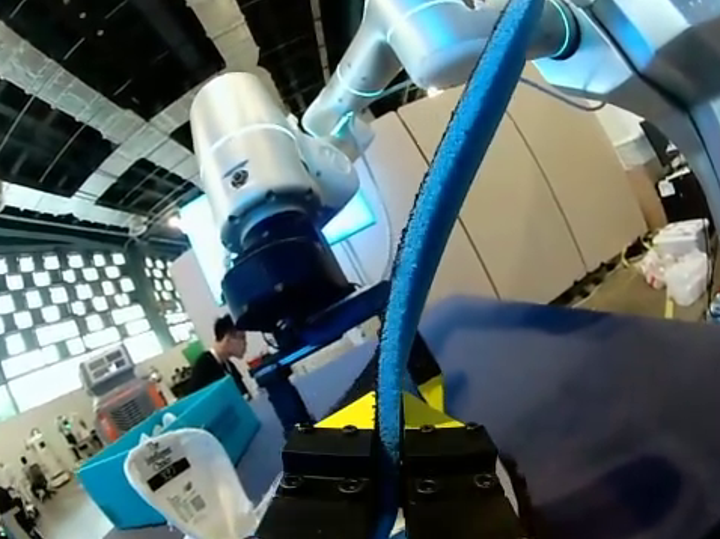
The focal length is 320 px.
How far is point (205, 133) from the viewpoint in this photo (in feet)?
0.828

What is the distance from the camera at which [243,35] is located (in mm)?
3342

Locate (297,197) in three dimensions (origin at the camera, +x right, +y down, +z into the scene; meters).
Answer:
(-0.050, -0.056, 0.245)

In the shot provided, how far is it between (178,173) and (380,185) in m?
4.903

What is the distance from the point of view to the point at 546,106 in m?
2.025

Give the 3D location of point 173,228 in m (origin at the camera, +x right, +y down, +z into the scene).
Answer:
(-4.155, -0.913, 6.184)

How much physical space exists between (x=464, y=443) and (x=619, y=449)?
0.635 ft

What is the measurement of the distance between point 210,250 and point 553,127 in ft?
8.641

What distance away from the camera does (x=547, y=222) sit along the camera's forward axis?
82.23 inches

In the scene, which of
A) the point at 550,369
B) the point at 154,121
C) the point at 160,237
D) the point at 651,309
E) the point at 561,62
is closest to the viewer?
the point at 550,369

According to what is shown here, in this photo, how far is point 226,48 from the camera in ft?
11.245

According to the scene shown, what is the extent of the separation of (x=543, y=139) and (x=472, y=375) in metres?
2.377

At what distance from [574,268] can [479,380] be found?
2.287 metres

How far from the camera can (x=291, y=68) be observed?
4.622 m

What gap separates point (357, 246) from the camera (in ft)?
7.122

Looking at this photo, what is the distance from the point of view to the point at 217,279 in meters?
1.690

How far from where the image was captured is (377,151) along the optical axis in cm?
213.2

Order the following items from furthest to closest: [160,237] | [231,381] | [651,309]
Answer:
[160,237] > [651,309] > [231,381]

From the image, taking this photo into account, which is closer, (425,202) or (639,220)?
(425,202)

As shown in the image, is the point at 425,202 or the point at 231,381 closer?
the point at 425,202

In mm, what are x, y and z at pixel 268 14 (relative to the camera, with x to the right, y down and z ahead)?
(-1420, -3645, 3352)

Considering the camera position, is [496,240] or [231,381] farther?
[496,240]

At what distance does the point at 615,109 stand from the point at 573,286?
5.226ft
